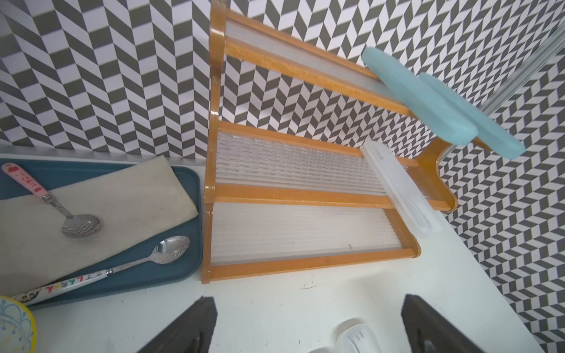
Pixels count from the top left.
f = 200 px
How far away along the pointing direction is the beige cloth at <106, 199> from the gripper fingertips (metres)? 0.213
The gripper needs to line up with the beige cloth at <106, 199>; what side-to-side move does that take (metres)? Positive means right. -0.307
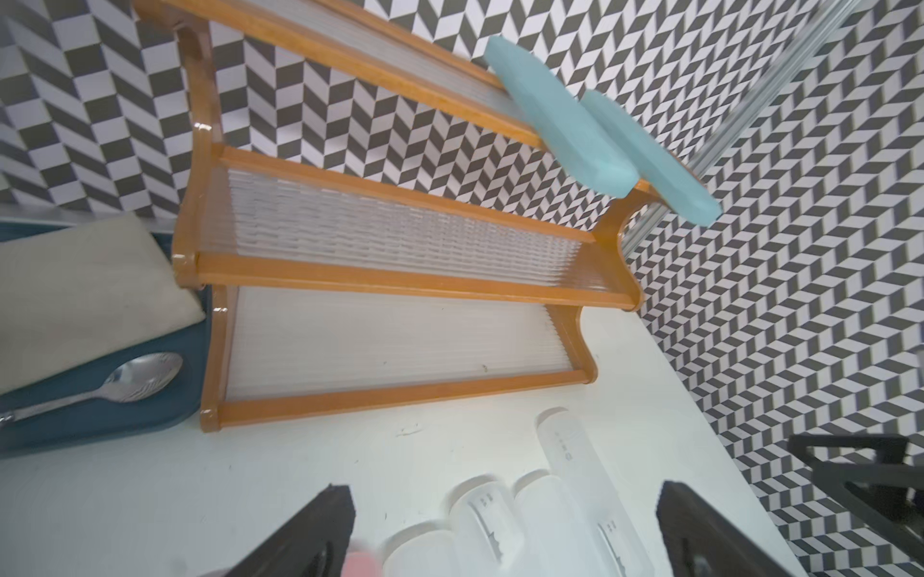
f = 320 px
How far away along the pointing direction is the spoon at <126, 381> from the gripper fingertips (metres)? 0.158
The gripper needs to line up with the spoon at <126, 381>; what side-to-side move does that take (metres)? Count right as positive. -0.310
